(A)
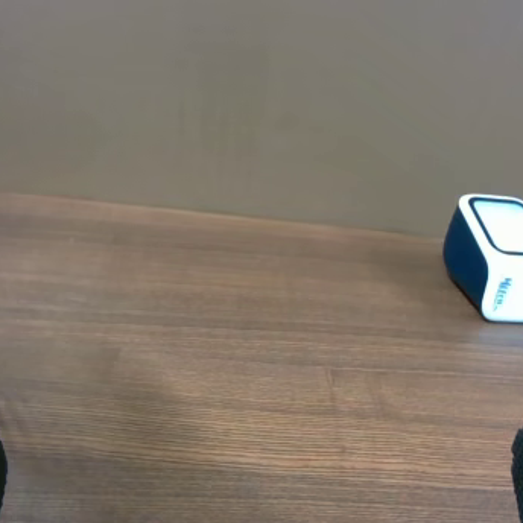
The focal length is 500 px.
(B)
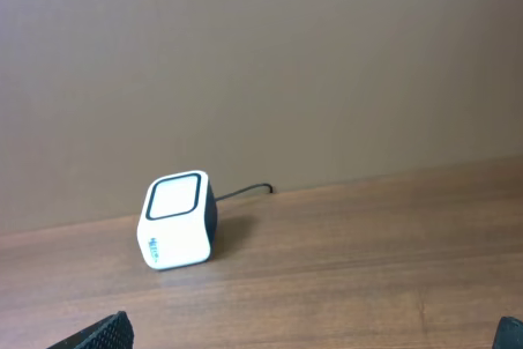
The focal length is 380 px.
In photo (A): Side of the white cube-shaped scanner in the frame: right.
